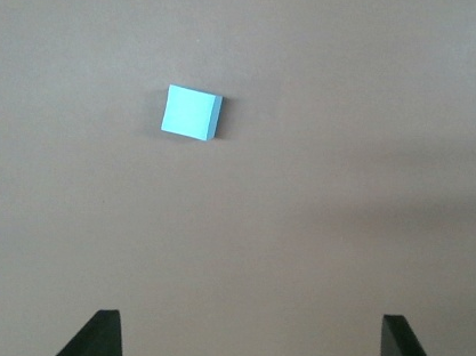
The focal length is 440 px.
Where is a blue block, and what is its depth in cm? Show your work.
Location: (191, 111)
Edges: (186, 135), (196, 90)
Apparent span = √((196 - 186)² + (135 - 90)²) = 46 px
Actual span ≈ 5.8 cm
Depth = focal length · actual span / apparent span = 440 · 5.8 / 46 = 55.5 cm
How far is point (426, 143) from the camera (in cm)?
62.3
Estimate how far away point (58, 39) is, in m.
0.614
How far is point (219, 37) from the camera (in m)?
0.609
